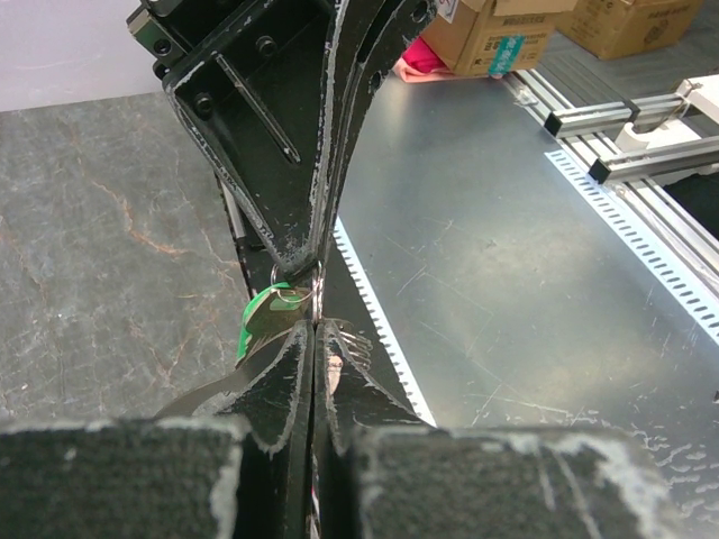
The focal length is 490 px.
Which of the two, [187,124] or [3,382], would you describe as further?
[3,382]

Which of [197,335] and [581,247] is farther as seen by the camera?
[581,247]

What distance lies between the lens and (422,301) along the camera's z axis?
54.1 centimetres

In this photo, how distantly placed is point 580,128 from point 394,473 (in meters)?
0.849

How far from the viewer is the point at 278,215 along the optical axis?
0.514 ft

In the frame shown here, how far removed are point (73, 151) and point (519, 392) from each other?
0.632 m

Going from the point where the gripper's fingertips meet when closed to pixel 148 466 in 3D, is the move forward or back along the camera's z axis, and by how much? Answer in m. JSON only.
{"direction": "back", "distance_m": 0.117}

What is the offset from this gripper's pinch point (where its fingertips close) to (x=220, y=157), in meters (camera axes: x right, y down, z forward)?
(-0.034, -0.058, 0.015)

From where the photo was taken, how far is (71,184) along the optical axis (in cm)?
59.3

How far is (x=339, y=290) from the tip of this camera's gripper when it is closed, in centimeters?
38.7

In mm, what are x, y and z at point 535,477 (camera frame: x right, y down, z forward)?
(11, 14, 33)

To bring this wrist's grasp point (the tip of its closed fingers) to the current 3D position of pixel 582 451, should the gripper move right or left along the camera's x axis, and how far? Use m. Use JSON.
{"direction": "right", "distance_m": 0.029}

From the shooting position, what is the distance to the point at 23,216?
1.803 feet

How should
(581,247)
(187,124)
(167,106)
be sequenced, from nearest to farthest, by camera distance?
(187,124) → (581,247) → (167,106)

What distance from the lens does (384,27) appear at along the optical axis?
0.175 metres

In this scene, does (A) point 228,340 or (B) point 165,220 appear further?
(B) point 165,220

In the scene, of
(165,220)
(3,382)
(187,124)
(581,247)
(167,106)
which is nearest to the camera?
(187,124)

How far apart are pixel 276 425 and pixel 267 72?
0.448 ft

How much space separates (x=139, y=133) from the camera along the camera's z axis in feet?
2.197

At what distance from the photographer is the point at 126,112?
0.696 metres

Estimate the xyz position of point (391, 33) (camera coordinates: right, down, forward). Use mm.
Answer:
(11, -87, 179)

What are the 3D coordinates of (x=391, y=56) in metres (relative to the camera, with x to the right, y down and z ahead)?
(0.012, -0.081, 0.186)

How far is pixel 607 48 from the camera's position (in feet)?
9.162

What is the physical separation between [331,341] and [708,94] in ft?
2.945

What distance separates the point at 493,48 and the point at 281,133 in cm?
73.9

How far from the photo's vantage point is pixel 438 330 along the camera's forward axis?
51.9 cm

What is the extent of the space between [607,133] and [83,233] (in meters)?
0.777
